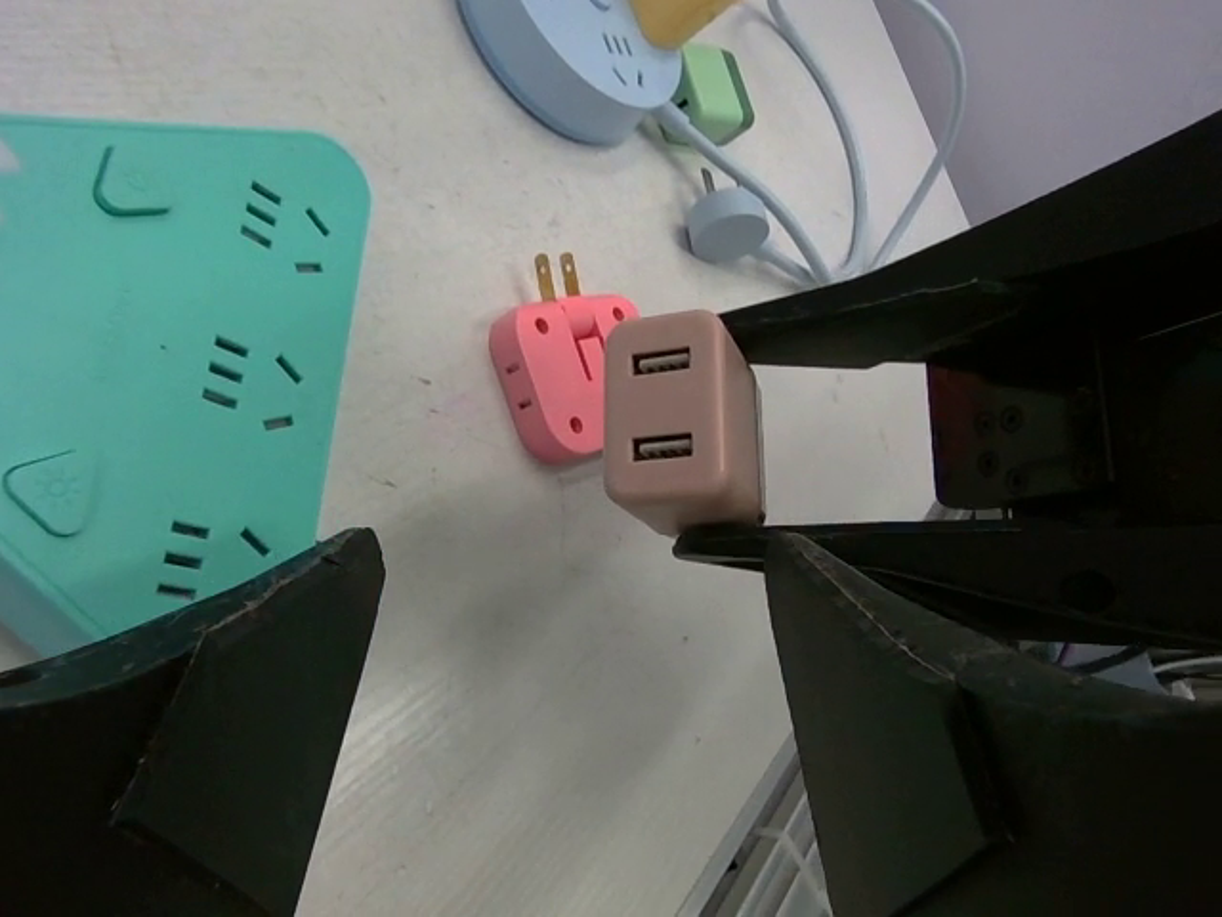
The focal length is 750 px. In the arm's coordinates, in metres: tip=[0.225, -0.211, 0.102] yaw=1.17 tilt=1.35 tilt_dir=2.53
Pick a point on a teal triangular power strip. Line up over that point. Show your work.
Teal triangular power strip: pixel (180, 262)
Spot straight below the gripper: (371, 610)
Gap right in the image ~ -0.071 m
Gap up in the image ~ 0.060 m
Image right, in the arm's axes = (cos(yaw), sin(yaw)) = (cos(1.17), sin(1.17)) = (0.390, 0.921)
Image up, in the arm's axes = (-sin(yaw), cos(yaw)) = (-0.921, 0.390)
Move = gap right * image right + gap up * image up = -0.071 * (0.390, 0.921) + 0.060 * (-0.921, 0.390) = (-0.083, -0.042) m
Target = tip + move = (0.225, -0.211) + (-0.083, -0.042) = (0.142, -0.253) m
Length of the move = sqrt((-0.083)**2 + (-0.042)**2) = 0.093 m
Already lined up (within 0.02 m)? 0.093 >= 0.02, so no
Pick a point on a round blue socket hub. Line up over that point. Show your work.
Round blue socket hub: pixel (579, 65)
Spot straight below the gripper: (371, 610)
Gap right in the image ~ 0.039 m
Gap up in the image ~ 0.205 m
Image right, in the arm's axes = (cos(yaw), sin(yaw)) = (cos(1.17), sin(1.17)) = (0.390, 0.921)
Image up, in the arm's axes = (-sin(yaw), cos(yaw)) = (-0.921, 0.390)
Move = gap right * image right + gap up * image up = 0.039 * (0.390, 0.921) + 0.205 * (-0.921, 0.390) = (-0.174, 0.116) m
Target = tip + move = (0.225, -0.211) + (-0.174, 0.116) = (0.051, -0.095) m
Length of the move = sqrt((-0.174)**2 + 0.116**2) = 0.209 m
Already lined up (within 0.02 m)? 0.209 >= 0.02, so no
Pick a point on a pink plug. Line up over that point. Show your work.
Pink plug: pixel (548, 342)
Spot straight below the gripper: (371, 610)
Gap right in the image ~ 0.044 m
Gap up in the image ~ 0.094 m
Image right, in the arm's axes = (cos(yaw), sin(yaw)) = (cos(1.17), sin(1.17)) = (0.390, 0.921)
Image up, in the arm's axes = (-sin(yaw), cos(yaw)) = (-0.921, 0.390)
Move = gap right * image right + gap up * image up = 0.044 * (0.390, 0.921) + 0.094 * (-0.921, 0.390) = (-0.069, 0.077) m
Target = tip + move = (0.225, -0.211) + (-0.069, 0.077) = (0.156, -0.134) m
Length of the move = sqrt((-0.069)**2 + 0.077**2) = 0.103 m
Already lined up (within 0.02 m)? 0.103 >= 0.02, so no
